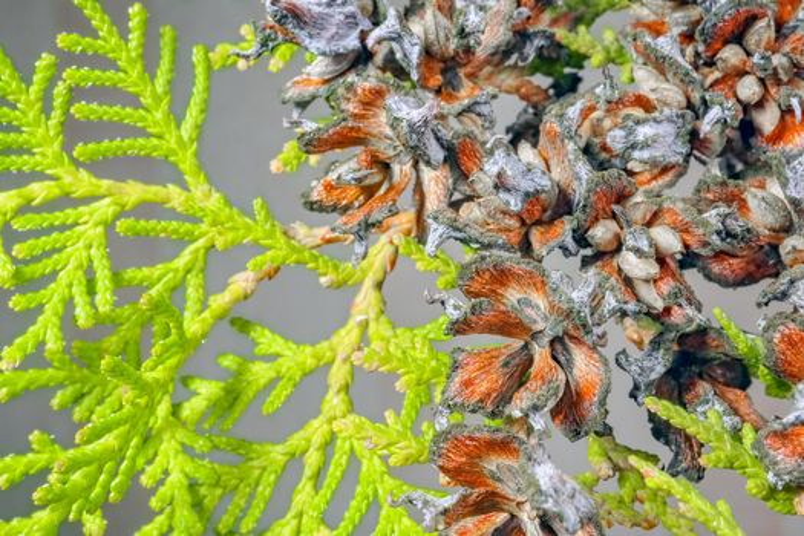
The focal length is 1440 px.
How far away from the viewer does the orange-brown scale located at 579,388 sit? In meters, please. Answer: Roughly 0.16 meters.
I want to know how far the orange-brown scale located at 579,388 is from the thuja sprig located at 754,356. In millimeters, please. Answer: It's about 33 millimeters.
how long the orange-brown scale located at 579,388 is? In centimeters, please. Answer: My estimate is 1 centimeter.
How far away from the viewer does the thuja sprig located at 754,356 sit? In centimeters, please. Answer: The thuja sprig located at 754,356 sits about 18 centimeters away.
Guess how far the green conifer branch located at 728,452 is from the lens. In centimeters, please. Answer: Approximately 17 centimeters.
